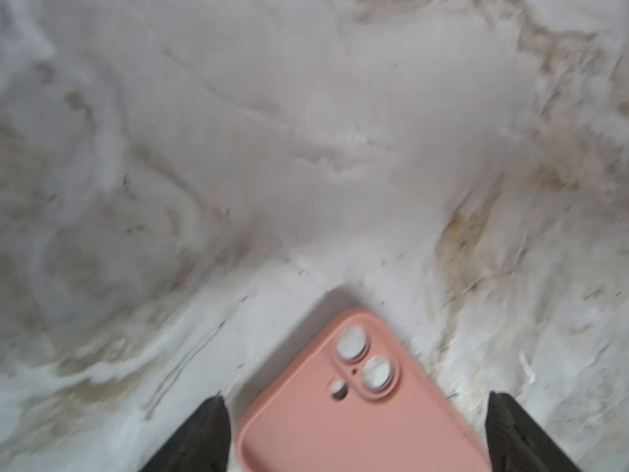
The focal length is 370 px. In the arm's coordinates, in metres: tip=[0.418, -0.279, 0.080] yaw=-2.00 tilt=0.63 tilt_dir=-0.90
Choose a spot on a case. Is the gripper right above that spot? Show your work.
Case: pixel (371, 433)
Spot straight below the gripper: (307, 352)
Error right in the picture ≈ 0.031 m
Error up in the picture ≈ -0.036 m
Picture right, in the arm's axes = (cos(yaw), sin(yaw)) = (cos(-2.00), sin(-2.00)) = (-0.416, -0.909)
Picture up, in the arm's axes = (-sin(yaw), cos(yaw)) = (0.909, -0.416)
Move = error right × picture right + error up × picture up = 0.031 × (-0.416, -0.909) + (-0.036) × (0.909, -0.416) = (-0.046, -0.013) m
Goal = tip + move = (0.418, -0.279) + (-0.046, -0.013) = (0.372, -0.292) m
Length of the move = √((-0.046)² + (-0.013)²) = 0.048 m
Lined up (within 0.02 m)? 0.048 ≥ 0.02, so no
